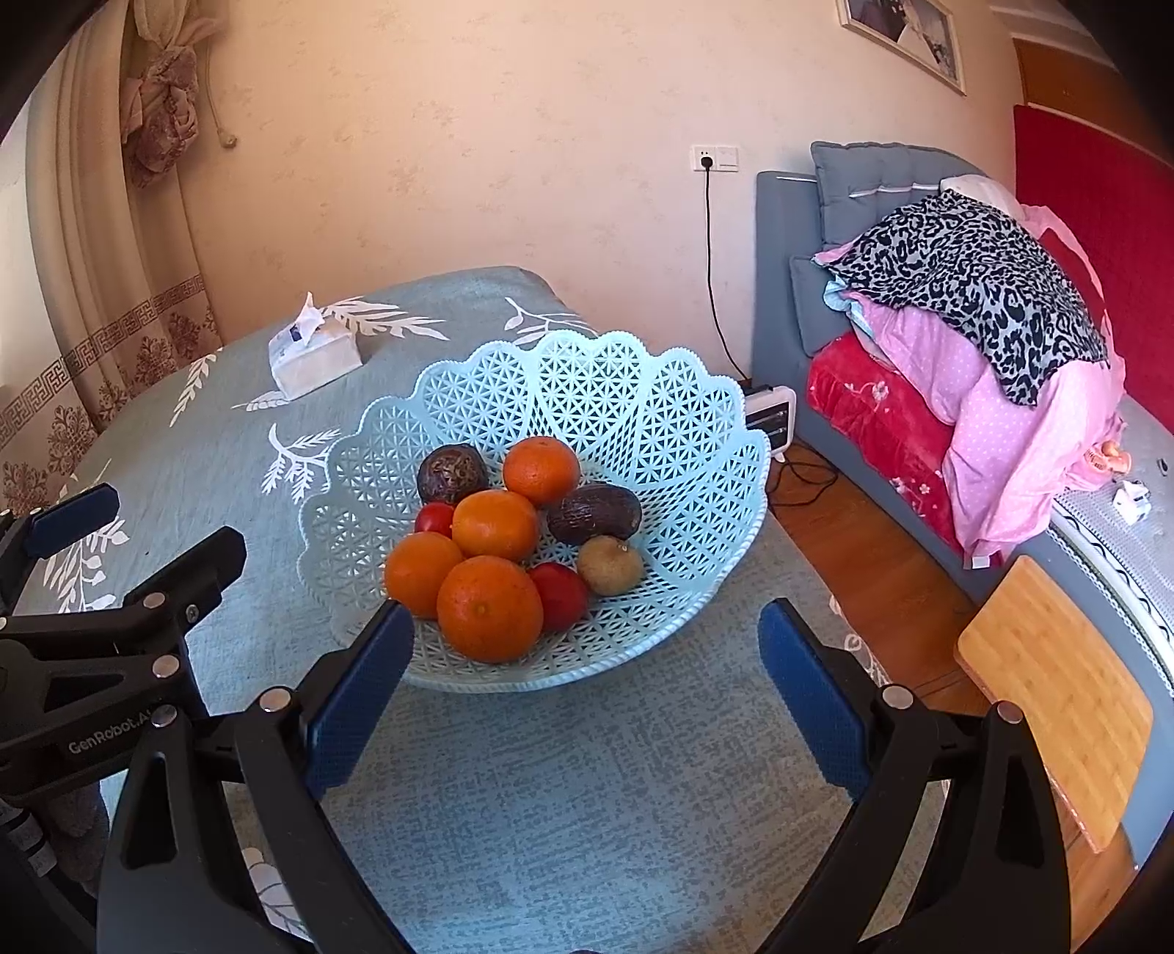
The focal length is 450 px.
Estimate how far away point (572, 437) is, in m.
0.27
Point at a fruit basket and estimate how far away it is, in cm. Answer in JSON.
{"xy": [654, 425], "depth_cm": 24.6}
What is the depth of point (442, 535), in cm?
19.4
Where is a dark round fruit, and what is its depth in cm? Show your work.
Location: (454, 472)
Opposite edges: (418, 490), (481, 459)
Span in pixels = √((481 − 418)² + (490 − 459)²) = 70 px
Real span ≈ 3.9 cm
Depth = focal length × real span ÷ span in pixels = 450 × 3.9 ÷ 70 = 25.1 cm
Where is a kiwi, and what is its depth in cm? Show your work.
Location: (609, 564)
Opposite edges: (577, 565), (643, 565)
Span in pixels = 643 − 577 = 66 px
Real span ≈ 2.7 cm
Depth = focal length × real span ÷ span in pixels = 450 × 2.7 ÷ 66 = 18.4 cm
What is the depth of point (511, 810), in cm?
12.5
